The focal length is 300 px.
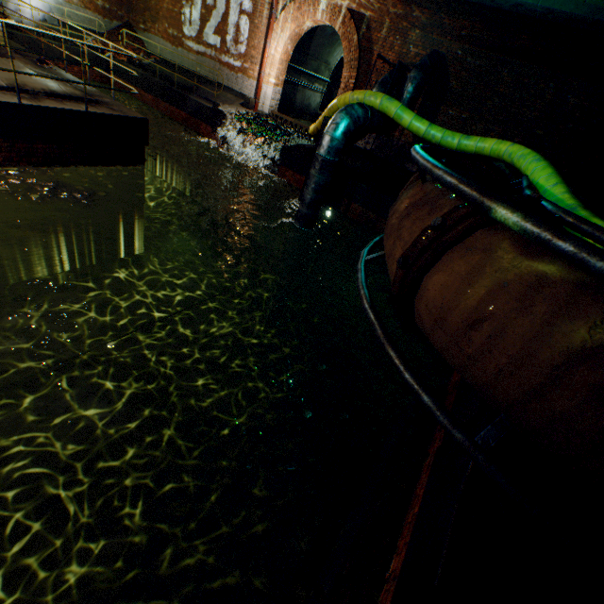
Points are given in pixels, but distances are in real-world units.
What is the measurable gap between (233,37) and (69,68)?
7785mm

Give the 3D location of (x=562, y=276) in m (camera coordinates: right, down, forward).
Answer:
(1.24, -0.12, 1.44)

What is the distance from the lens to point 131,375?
7957mm

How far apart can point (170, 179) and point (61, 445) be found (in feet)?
43.9

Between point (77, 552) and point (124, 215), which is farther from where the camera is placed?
point (124, 215)

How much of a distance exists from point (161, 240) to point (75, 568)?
428 inches

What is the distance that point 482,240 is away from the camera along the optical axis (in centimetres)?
172

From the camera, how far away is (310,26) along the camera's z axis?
12.1 meters

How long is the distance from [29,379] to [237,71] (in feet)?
48.0

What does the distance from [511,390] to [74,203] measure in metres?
10.1

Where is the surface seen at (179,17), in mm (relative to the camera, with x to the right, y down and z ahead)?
(-5922, -13787, 14633)

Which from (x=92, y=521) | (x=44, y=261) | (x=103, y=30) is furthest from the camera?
(x=103, y=30)

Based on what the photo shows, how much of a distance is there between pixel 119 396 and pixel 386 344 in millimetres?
7708

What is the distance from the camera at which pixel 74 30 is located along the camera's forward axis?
14.9 metres

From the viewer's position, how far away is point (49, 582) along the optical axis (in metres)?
4.91

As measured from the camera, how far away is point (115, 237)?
946cm

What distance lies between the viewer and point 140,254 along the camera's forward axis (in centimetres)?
1048

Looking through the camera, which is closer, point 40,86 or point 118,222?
point 40,86

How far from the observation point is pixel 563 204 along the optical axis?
455 centimetres

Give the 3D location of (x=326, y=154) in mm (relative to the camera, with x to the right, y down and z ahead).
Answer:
(606, -3718, 7602)

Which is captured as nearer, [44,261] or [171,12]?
[44,261]

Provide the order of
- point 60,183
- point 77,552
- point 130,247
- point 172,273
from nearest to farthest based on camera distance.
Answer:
point 77,552 → point 60,183 → point 130,247 → point 172,273

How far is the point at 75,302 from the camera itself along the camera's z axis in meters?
8.66
